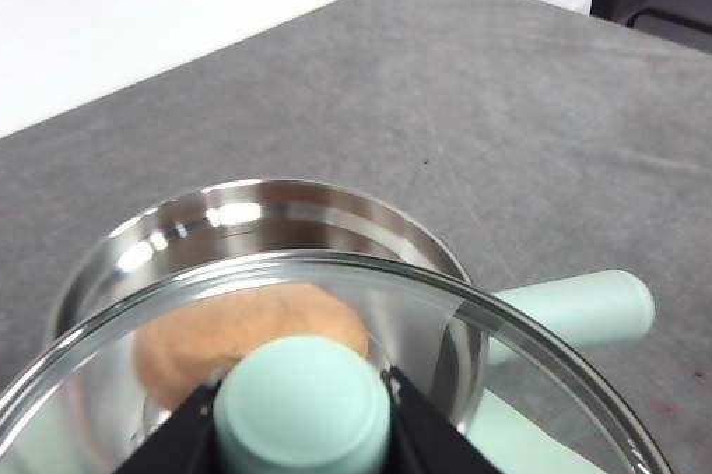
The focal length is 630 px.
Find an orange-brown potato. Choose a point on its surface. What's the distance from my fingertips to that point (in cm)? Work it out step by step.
Where the fingertips would meet: at (307, 393), depth ≈ 12.3 cm
Orange-brown potato: at (213, 332), depth ≈ 18.5 cm
Ahead = object depth − fingertip depth = 18.5 − 12.3 = 6.2 cm
Right of the fingertips ≈ -2.7 cm
Down from the fingertips ≈ -0.3 cm
Straight-line distance = √(ahead² + right² + down²) = √(6.2² + (-2.7)² + (-0.3)²) = 6.8 cm
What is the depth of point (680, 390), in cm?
37.5
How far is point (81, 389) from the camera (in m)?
0.166
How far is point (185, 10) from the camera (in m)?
0.644
